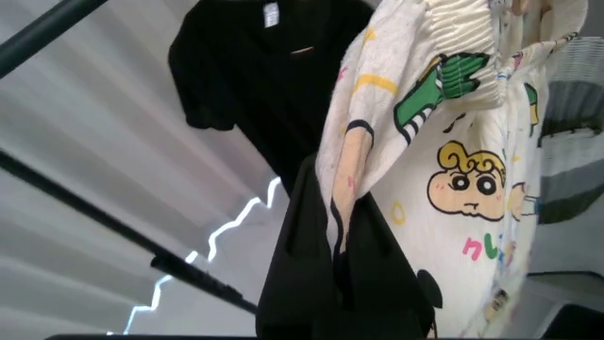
Input: Distance from camera to the surface at <562, 321>: does it exceed 130 centimetres? (yes/no)
Output: No
Input: What distance is there between the surface at <309, 81> and the surface at <576, 225>?
Output: 98.3 centimetres
Input: What's the range from the camera to the surface at <565, 178>?
Output: 77.3 centimetres
Input: The surface at <576, 225> closer than 200 centimetres to the lens? (yes/no)
Output: Yes
Input: Is the surface at <243, 218> farther from the camera than the surface at <309, 81>? (yes/no)
Output: Yes
Input: Give me the depth of the surface at <98, 256>.
Output: 126.4 centimetres
Input: does the camera sit more than 38 centimetres from the surface at <210, 45>
(yes/no)
Output: Yes
Input: Between the surface at <210, 45> and the surface at <98, 256>, what's the distance?
Output: 115.7 centimetres
